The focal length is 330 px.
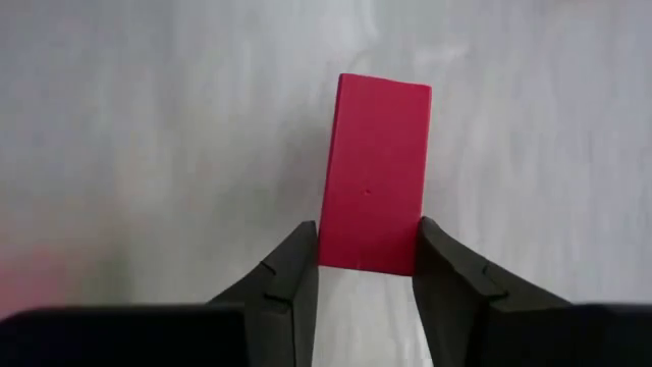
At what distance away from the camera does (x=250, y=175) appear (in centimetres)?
14.1

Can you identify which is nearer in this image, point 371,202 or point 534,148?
point 371,202

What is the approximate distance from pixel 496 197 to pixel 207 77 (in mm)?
132

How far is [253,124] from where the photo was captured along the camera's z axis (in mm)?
140

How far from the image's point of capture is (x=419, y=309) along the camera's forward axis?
9.2 cm

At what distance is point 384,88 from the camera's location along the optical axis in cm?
10.0

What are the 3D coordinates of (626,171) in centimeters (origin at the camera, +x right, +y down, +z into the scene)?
(12.8, -0.6, 14.0)

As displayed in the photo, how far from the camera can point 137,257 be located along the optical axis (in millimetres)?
144

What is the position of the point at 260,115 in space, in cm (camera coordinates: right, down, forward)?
(-2.7, -2.9, 14.0)

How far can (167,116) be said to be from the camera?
140 mm

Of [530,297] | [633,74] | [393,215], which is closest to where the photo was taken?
[530,297]

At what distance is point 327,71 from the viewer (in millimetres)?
139

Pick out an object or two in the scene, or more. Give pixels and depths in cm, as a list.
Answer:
- red block (376, 174): 9.6 cm

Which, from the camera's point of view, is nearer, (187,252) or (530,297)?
(530,297)

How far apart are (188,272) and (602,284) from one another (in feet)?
0.587

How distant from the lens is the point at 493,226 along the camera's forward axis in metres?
0.142

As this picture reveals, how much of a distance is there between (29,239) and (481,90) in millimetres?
203

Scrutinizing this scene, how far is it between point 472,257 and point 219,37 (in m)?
0.125
